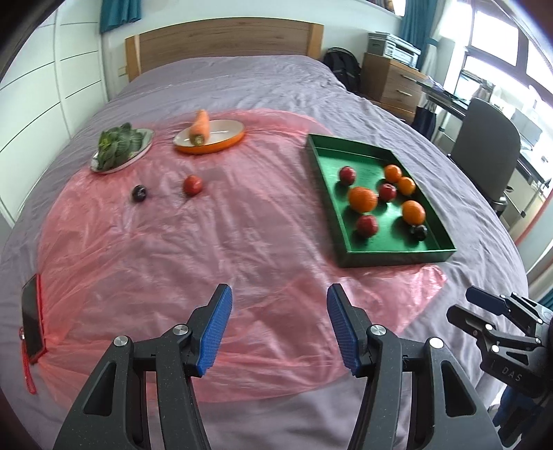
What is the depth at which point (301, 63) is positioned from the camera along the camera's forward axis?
3.587 feet

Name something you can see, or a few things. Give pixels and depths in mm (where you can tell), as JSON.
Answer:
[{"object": "dark phone", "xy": [32, 318]}, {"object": "small red fruit", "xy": [193, 184], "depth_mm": 306}, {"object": "pink plastic sheet", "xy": [173, 249], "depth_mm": 248}, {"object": "green tray", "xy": [397, 256], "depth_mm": 246}, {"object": "orange dish", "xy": [211, 137], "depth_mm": 442}, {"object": "dark plum", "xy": [139, 193], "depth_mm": 300}]

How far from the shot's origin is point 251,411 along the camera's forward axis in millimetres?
145

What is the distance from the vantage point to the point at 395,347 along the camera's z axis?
6.2 centimetres

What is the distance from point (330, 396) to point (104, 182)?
1.679 feet

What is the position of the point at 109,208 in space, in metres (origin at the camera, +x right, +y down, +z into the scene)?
(-0.287, -0.044, 0.277)

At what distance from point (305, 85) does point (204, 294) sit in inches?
43.12

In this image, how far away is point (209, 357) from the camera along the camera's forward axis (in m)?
0.072

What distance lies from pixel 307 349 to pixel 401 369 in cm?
15.2

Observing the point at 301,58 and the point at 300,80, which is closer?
the point at 300,80

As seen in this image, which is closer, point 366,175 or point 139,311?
point 139,311

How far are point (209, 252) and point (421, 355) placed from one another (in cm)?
23.8

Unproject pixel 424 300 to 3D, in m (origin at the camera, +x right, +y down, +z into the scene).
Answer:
(0.186, 0.085, 0.211)

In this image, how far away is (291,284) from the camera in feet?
0.746

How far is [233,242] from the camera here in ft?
0.857

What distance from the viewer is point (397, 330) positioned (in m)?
0.195

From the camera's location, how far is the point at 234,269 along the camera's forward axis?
0.238 meters

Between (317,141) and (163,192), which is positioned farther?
(317,141)
